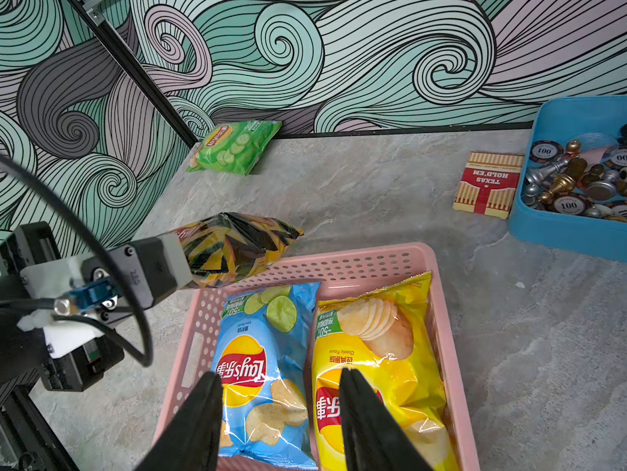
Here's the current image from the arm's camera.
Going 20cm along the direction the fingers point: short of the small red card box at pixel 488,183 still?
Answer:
yes
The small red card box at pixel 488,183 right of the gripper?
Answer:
yes
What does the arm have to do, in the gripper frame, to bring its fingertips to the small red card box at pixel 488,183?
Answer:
right: 29.9cm / down: 3.6cm / forward: 31.5cm
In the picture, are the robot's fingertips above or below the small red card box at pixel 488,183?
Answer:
below
